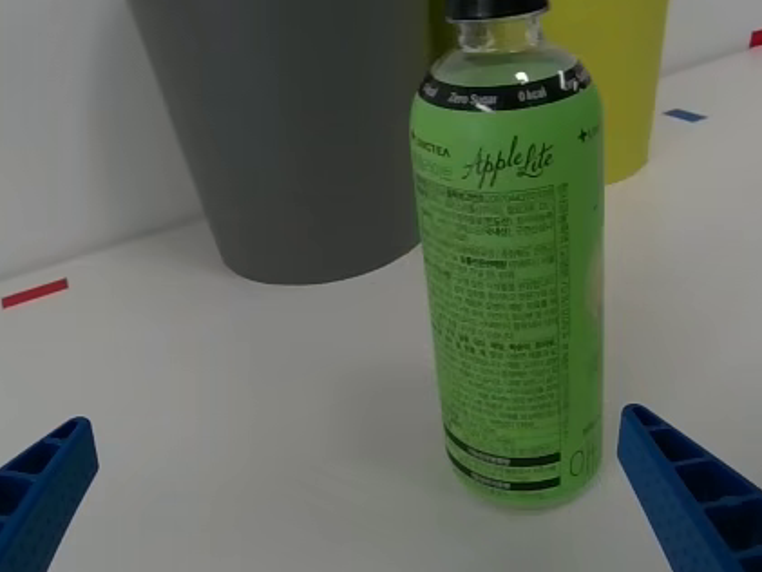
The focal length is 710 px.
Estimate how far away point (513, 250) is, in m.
0.22
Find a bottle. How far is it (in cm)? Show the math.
Location: (507, 315)
Edges: (419, 219), (603, 219)
Apparent size = 603 - 419 = 184 px
Real size ≈ 6.1 cm
Distance from the camera = focal length · real size / apparent size = 710 · 6.1 / 184 = 23.5 cm
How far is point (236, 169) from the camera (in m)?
0.43
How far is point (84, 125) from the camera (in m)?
0.53
